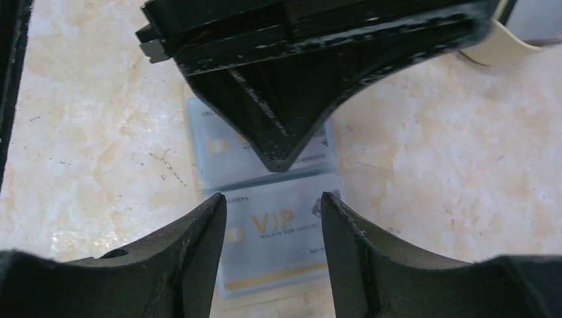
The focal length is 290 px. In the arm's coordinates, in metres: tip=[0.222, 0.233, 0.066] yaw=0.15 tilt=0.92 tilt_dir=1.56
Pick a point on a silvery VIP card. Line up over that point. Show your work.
Silvery VIP card: pixel (274, 256)
Going straight down, the gripper lands at: (261, 194)
Gap right in the picture: about 0.008 m
Gap up in the picture: about -0.041 m
Picture right, in the arm's axes = (cos(yaw), sin(yaw)) = (cos(0.15), sin(0.15)) = (0.989, 0.149)
Picture up, in the arm's axes = (-sin(yaw), cos(yaw)) = (-0.149, 0.989)
Move = gap right * picture right + gap up * picture up = 0.008 * (0.989, 0.149) + (-0.041) * (-0.149, 0.989) = (0.014, -0.039) m
Goal = tip + move = (0.222, 0.233) + (0.014, -0.039) = (0.236, 0.194) m
Length of the move = sqrt(0.014^2 + (-0.039)^2) = 0.041 m
Already lined up (within 0.02 m)? 0.041 >= 0.02, so no
